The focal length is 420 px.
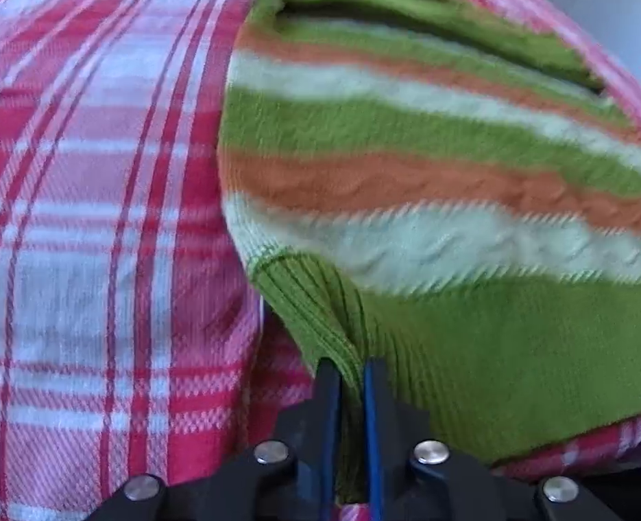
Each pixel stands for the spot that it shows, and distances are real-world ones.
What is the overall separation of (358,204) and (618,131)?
31.3 centimetres

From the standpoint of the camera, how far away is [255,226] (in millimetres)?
141

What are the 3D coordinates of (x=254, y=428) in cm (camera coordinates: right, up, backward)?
(-2.1, -5.1, -11.9)

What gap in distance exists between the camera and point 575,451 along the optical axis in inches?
5.02

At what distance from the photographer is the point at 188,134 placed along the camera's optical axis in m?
0.179

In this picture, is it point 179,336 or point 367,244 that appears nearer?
point 179,336

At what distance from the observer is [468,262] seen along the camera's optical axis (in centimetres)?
15.8

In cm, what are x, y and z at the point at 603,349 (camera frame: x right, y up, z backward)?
(12.4, -4.0, -15.2)

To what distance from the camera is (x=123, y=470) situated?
102 mm

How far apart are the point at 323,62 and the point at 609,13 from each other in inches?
91.91

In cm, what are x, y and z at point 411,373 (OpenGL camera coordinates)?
(2.8, -3.6, -12.7)

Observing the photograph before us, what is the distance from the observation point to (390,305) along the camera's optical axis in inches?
5.60

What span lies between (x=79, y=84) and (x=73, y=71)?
0.019m

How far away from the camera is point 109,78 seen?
7.95 inches

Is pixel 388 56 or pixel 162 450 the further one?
pixel 388 56

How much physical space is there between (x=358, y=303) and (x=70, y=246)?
0.105m

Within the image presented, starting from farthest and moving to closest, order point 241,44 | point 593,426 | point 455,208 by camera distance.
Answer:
point 241,44
point 455,208
point 593,426

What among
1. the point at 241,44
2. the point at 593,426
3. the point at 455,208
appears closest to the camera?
the point at 593,426

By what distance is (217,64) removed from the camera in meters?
0.225

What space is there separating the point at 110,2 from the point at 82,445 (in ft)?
1.152

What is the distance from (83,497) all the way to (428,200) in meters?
0.171

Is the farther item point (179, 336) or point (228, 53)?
point (228, 53)

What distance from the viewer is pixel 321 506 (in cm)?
6.6
